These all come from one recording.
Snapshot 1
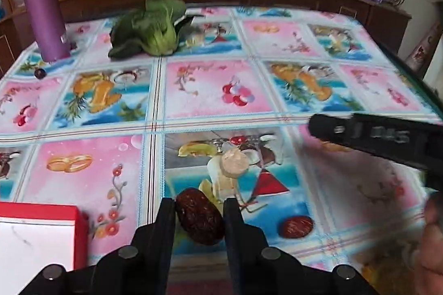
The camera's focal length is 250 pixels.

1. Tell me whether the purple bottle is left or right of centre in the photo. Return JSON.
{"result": "left"}
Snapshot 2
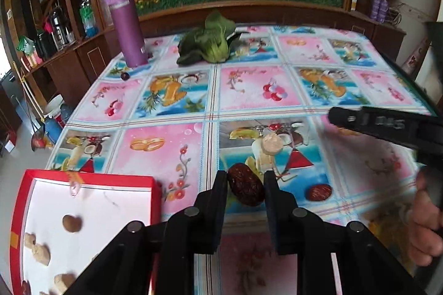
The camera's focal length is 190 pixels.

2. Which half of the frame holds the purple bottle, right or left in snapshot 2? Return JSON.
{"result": "left"}
